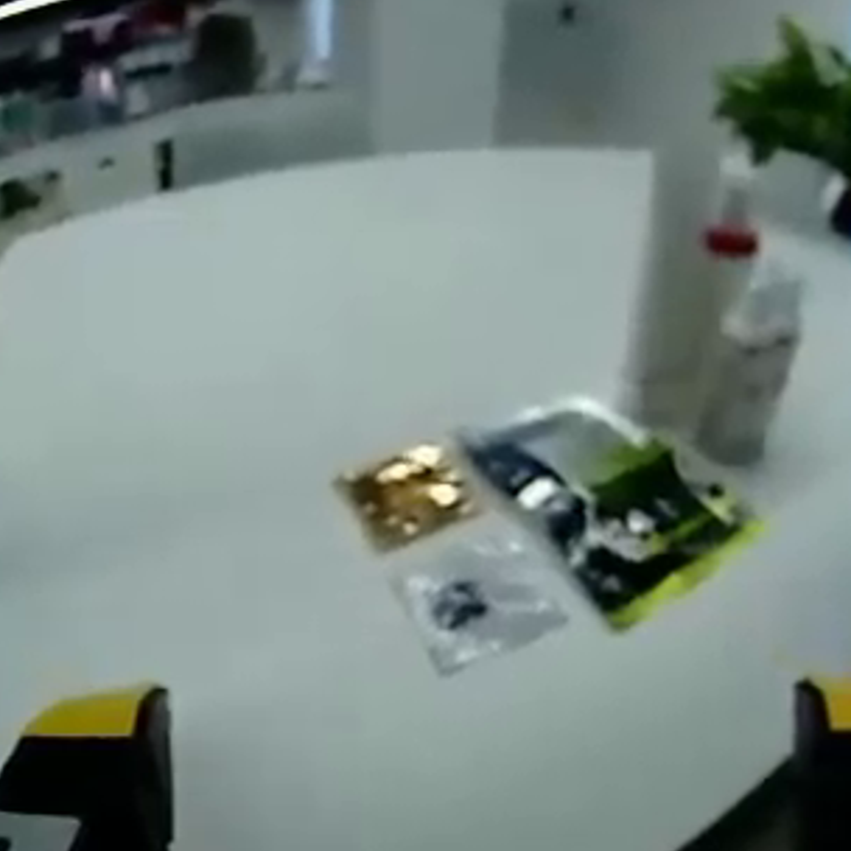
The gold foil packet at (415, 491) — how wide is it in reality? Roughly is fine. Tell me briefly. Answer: 64 millimeters wide.
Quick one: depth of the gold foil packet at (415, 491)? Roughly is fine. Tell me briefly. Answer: About 328 millimeters from the camera.
